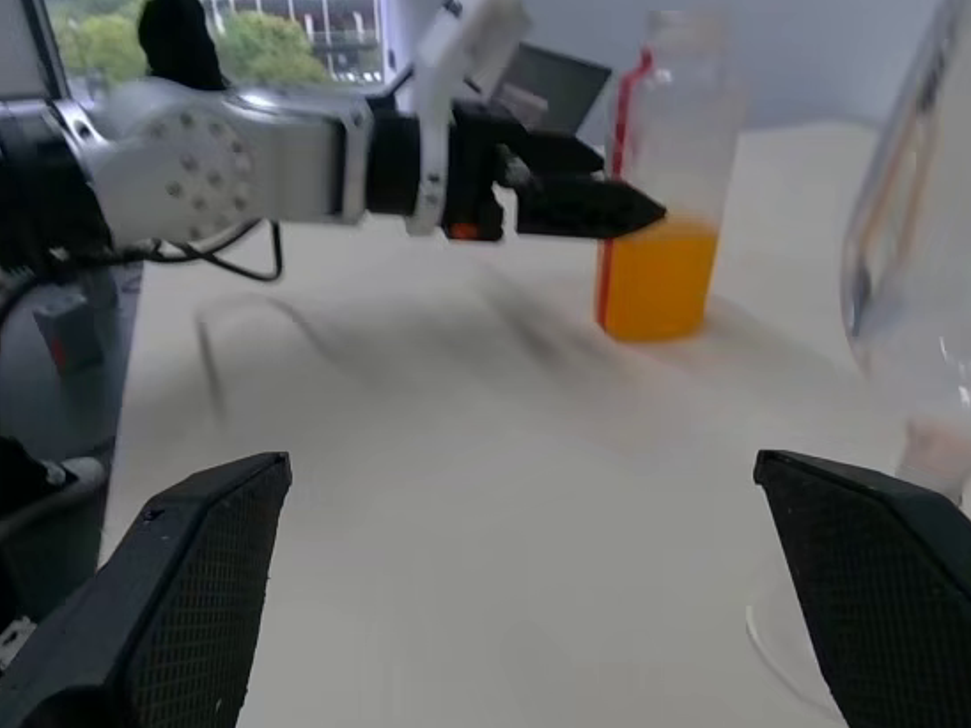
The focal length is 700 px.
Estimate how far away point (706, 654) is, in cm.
21.5
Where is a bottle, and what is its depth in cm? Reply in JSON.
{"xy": [677, 114], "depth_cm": 34.1}
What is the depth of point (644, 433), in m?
0.32
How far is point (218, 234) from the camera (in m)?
0.34
